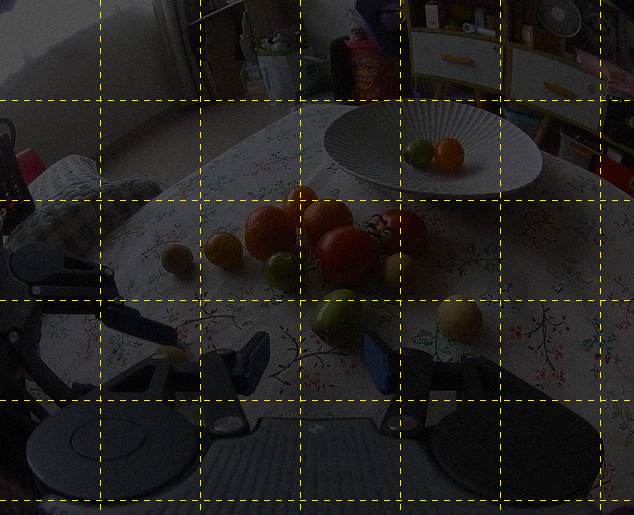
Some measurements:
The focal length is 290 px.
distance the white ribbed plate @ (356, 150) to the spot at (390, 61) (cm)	114.4
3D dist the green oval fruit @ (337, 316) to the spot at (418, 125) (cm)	25.4
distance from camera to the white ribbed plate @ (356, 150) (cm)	26.1
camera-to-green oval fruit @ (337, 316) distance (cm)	15.6
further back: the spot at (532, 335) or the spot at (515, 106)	spot at (515, 106)
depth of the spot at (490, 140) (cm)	24.4
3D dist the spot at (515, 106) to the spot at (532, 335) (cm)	111.0
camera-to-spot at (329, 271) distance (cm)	18.0
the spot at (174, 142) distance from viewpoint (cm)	143.4
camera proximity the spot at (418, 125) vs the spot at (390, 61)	spot at (418, 125)
